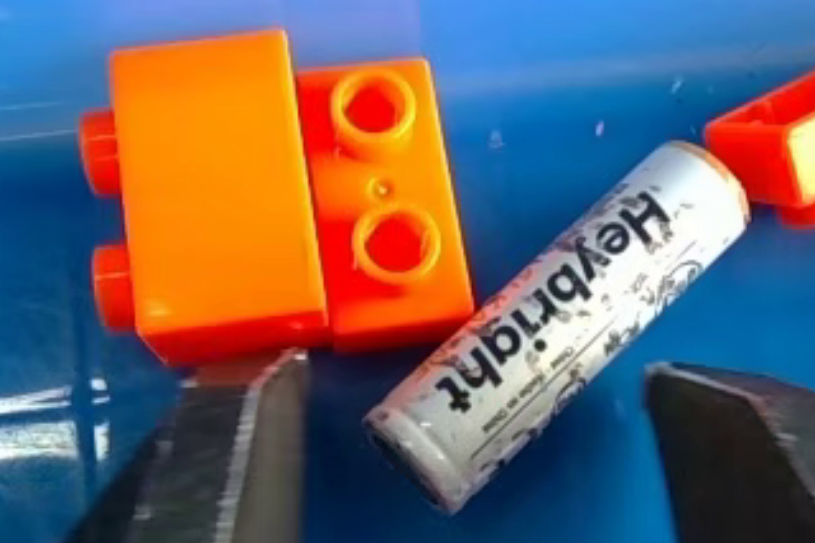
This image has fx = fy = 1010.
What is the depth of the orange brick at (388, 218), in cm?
10.4
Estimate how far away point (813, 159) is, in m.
0.109
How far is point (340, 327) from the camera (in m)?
0.101
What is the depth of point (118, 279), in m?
0.099
